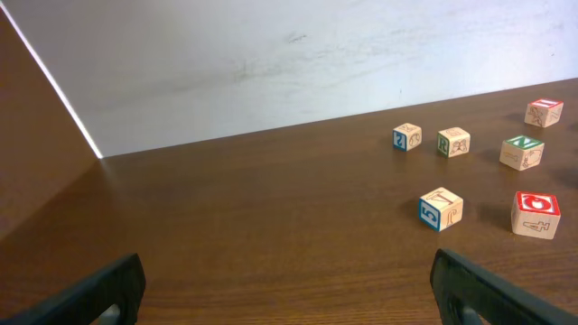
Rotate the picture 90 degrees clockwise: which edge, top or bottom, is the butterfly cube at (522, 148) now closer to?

Bottom.

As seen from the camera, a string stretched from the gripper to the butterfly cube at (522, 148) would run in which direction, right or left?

Right.

